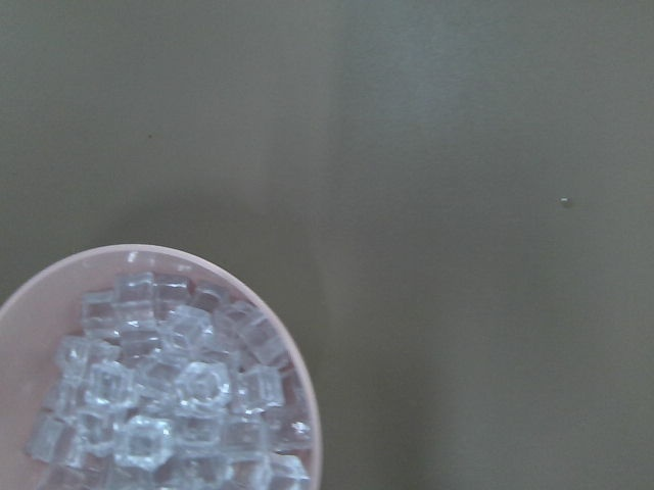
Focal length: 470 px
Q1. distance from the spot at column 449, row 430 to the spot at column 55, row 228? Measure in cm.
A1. ~33 cm

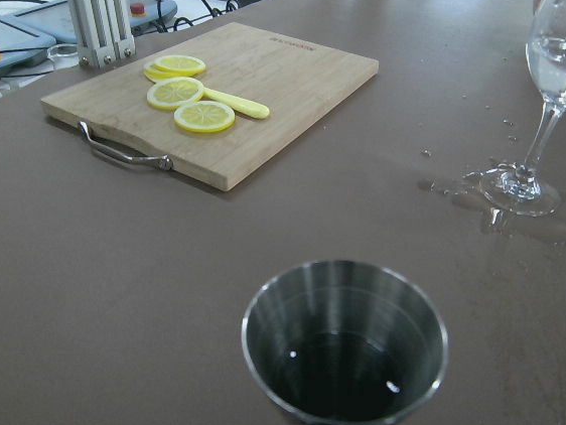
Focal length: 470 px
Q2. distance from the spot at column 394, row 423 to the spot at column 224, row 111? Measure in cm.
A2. ~38 cm

